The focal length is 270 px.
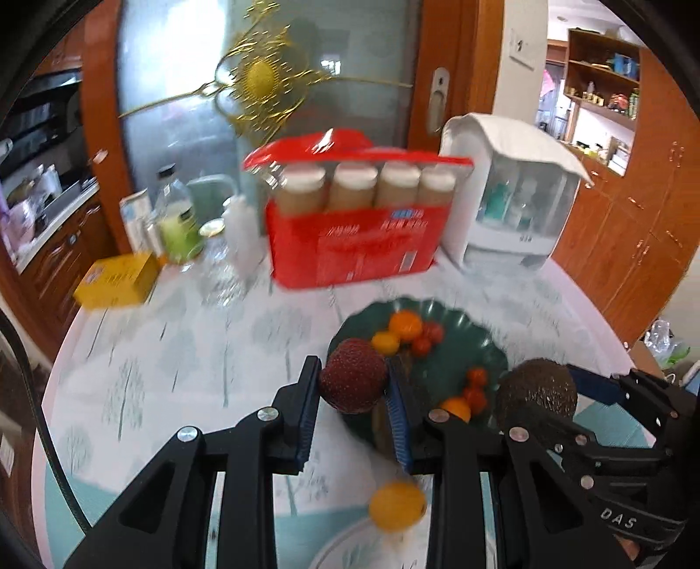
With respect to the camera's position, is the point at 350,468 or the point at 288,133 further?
the point at 288,133

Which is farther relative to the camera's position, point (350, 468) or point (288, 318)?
point (288, 318)

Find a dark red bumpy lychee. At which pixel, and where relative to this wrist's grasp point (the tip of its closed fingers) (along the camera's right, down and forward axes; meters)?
(352, 375), offset (0.002, -0.005, -0.031)

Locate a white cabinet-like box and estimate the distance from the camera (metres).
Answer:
(512, 197), 0.394 metres

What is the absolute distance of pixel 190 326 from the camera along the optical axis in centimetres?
35.6

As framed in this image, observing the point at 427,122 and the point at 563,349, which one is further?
the point at 427,122

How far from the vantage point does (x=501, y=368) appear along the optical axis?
0.309 meters

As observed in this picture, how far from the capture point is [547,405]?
0.111 metres

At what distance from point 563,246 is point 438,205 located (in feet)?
6.196

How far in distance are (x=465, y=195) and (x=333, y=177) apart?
24.1 cm

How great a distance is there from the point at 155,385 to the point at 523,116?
90.1cm

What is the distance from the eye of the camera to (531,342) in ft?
1.211

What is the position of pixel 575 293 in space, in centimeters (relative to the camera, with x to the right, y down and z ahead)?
(54.8, -0.7, 47.6)

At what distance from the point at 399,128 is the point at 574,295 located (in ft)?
1.818

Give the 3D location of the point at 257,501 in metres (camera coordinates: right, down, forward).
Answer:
(-0.020, 0.046, 0.045)

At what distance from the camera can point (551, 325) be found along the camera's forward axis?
0.400 m

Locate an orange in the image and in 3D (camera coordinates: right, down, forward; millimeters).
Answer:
(397,505), at (42, 180, 177)

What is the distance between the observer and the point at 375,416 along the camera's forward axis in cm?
24.8

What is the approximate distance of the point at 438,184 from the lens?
13.84 inches

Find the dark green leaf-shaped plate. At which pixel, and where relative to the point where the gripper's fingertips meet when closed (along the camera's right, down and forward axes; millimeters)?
[455, 363], offset (143, 55, 202)

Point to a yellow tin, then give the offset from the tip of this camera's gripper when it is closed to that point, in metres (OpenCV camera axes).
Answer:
(116,280), offset (-0.418, -0.064, 0.221)

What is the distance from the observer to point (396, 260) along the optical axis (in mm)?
433
